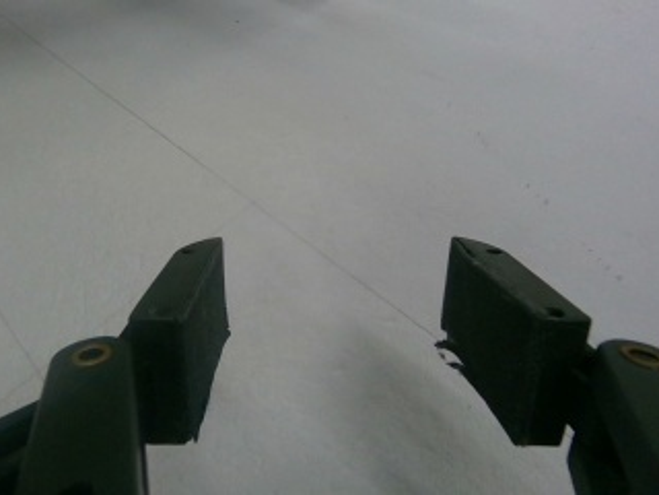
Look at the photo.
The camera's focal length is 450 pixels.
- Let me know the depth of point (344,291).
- 6 inches.
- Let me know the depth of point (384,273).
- 6 inches.
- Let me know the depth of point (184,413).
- 3 inches.
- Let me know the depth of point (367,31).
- 9 inches.
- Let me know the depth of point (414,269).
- 6 inches.
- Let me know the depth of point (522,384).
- 3 inches.
